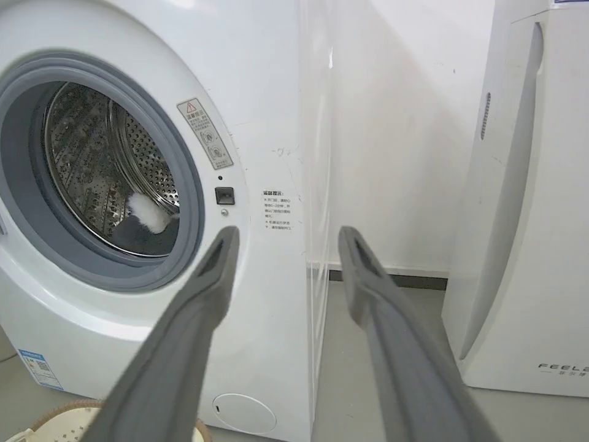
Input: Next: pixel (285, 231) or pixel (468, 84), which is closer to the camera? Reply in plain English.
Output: pixel (285, 231)
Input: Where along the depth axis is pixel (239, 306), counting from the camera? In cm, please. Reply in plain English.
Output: It's 40.8 centimeters away.
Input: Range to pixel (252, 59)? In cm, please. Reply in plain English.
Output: Close to 27.8 centimeters.
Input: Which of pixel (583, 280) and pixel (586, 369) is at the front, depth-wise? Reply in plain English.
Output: Pixel (583, 280) is closer to the camera.
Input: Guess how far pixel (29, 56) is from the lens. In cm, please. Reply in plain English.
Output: Depth: 33.7 centimeters.
